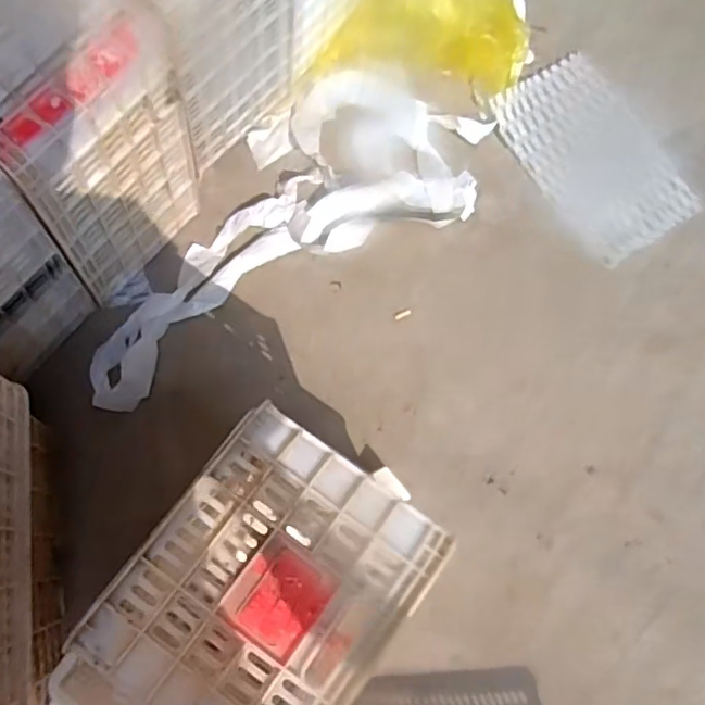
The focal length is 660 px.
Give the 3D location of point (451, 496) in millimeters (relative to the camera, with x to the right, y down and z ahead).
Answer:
(190, 286, 1279)

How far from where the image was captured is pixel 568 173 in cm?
152.8

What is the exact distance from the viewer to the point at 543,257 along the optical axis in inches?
55.99

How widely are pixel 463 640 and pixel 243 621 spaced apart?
2.185ft

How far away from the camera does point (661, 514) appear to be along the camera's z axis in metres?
1.382

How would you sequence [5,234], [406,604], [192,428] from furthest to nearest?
[192,428]
[5,234]
[406,604]

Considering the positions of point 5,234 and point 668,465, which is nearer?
point 5,234

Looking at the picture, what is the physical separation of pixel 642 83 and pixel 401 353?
0.809 meters

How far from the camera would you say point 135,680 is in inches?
25.00

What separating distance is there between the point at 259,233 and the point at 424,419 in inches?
19.94

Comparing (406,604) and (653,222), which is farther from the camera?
(653,222)

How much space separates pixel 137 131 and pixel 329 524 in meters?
0.651

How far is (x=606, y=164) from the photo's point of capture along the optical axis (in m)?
1.509

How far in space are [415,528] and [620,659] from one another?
803 millimetres

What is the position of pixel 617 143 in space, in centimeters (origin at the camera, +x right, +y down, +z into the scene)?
(56.0, -43.4, 153.0)

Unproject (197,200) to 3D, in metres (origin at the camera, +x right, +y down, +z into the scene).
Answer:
(-0.312, -0.294, 1.333)

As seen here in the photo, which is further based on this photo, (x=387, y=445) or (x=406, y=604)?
(x=387, y=445)

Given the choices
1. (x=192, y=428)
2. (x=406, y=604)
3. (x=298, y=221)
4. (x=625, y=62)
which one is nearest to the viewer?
(x=406, y=604)

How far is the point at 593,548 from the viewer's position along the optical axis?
4.319ft

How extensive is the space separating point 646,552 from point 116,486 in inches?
42.04

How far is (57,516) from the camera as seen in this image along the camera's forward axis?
45.41 inches

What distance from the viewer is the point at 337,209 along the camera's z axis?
140.2 cm

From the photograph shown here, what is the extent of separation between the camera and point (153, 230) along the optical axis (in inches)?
49.40
